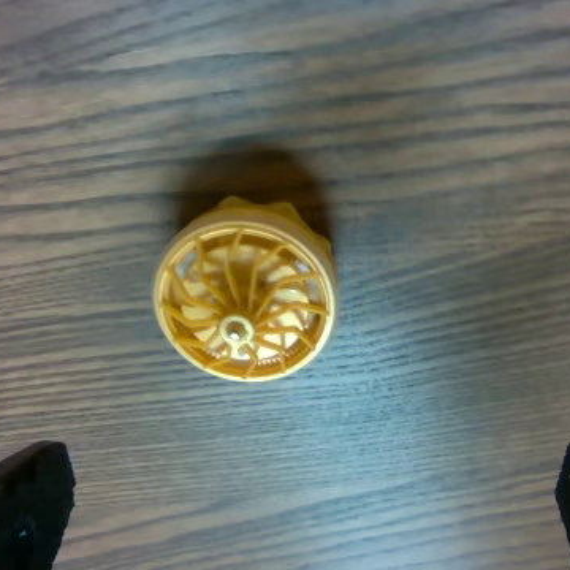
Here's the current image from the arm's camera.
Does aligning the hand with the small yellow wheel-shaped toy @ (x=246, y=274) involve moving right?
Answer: No
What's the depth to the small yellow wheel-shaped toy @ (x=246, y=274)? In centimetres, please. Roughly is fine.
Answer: The small yellow wheel-shaped toy @ (x=246, y=274) sits about 14 cm away.
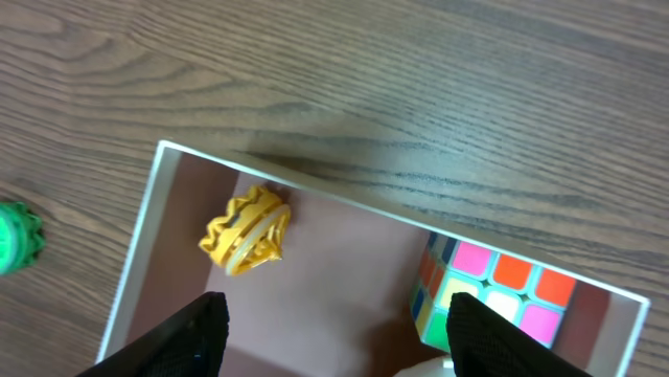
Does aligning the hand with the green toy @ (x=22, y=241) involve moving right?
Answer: No
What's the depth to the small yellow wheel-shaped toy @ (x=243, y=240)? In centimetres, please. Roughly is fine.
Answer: The small yellow wheel-shaped toy @ (x=243, y=240) sits about 18 cm away.
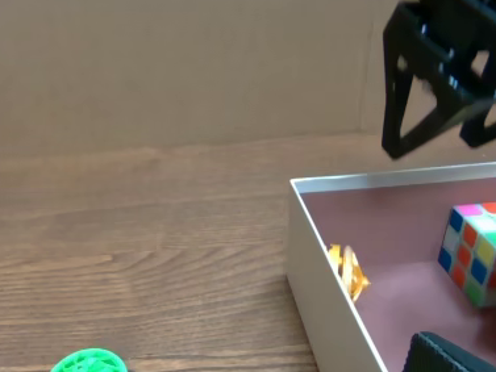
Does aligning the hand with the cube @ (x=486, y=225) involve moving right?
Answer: Yes
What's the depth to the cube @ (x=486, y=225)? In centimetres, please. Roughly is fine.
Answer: The cube @ (x=486, y=225) sits about 31 cm away.
